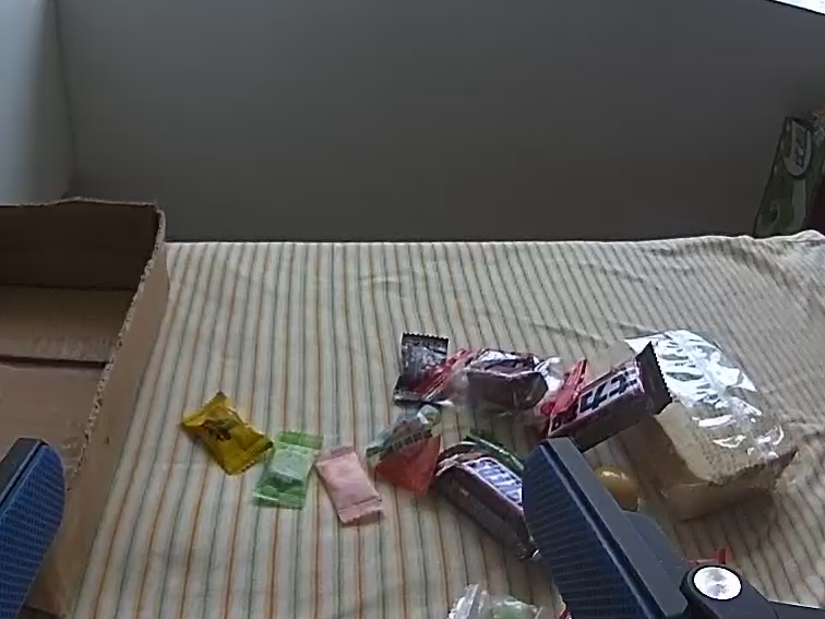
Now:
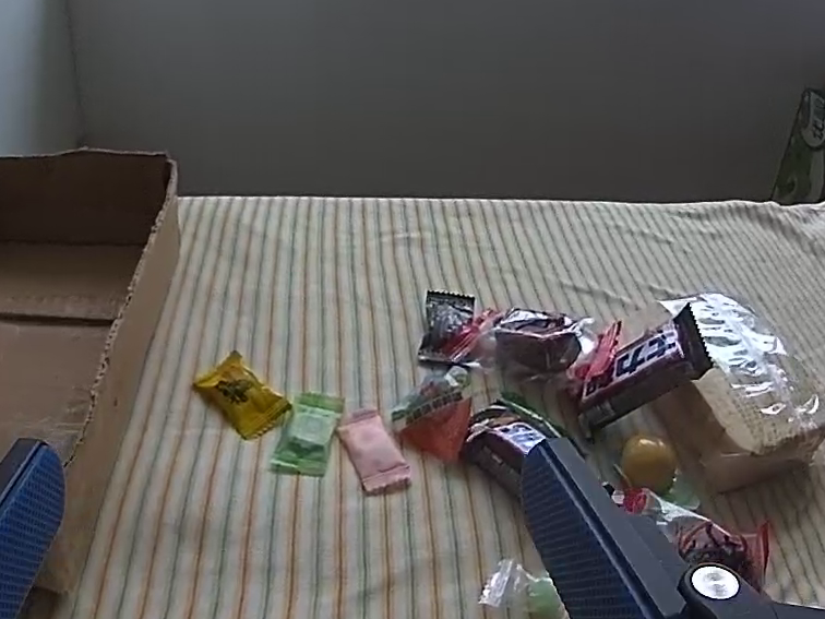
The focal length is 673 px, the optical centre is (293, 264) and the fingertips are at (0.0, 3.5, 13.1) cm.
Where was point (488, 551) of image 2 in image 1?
[454, 578]
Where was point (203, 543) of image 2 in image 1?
[189, 569]
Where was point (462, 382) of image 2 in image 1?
[432, 420]
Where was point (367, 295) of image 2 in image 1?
[345, 337]
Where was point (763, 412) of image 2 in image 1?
[721, 444]
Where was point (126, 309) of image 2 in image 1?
[117, 352]
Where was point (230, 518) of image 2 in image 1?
[215, 546]
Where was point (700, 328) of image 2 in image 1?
[662, 365]
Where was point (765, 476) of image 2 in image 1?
[726, 504]
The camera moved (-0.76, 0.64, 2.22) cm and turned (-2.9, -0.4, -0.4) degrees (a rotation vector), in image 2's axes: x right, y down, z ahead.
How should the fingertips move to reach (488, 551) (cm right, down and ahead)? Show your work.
In image 1: (454, 578)
Lens distortion: large, but it has little effect on this depth
Corrected for the turn = (454, 578) rotated by (2.9, 0.4, 0.4) degrees = (453, 539)
Shift in x = 453 − 488 = -35 px
Pixels from centre = 453 − 293 = 160 px
Depth = (focal length × move right − pixels from centre × move ahead) ÷ shift = (673 × (-0.76) − 160 × 2.22) ÷ (-35) = (-511.48 − 355.2) ÷ (-35) = -866.68 ÷ (-35) = 24.8 cm
Right of the camera ≈ 7.9 cm
Down from the camera ≈ 11.7 cm
From the fingertips = (right, down, depth) − fingertips = (7.9, 11.7, 24.8) − (0.0, 3.5, 13.1) = (7.9, 8.2, 11.7) cm
Between the fingers? no
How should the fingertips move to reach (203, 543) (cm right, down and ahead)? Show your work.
In image 1: (189, 569)
Lens distortion: too large to triangulate
Depth ≈ 25.0 cm
Right of the camera ≈ -3.6 cm
Down from the camera ≈ 11.1 cm
From the fingertips = (right, down, depth) − fingertips = (-3.6, 11.1, 25.0) − (0.0, 3.5, 13.1) = (-3.6, 7.6, 11.9) cm
Between the fingers? no
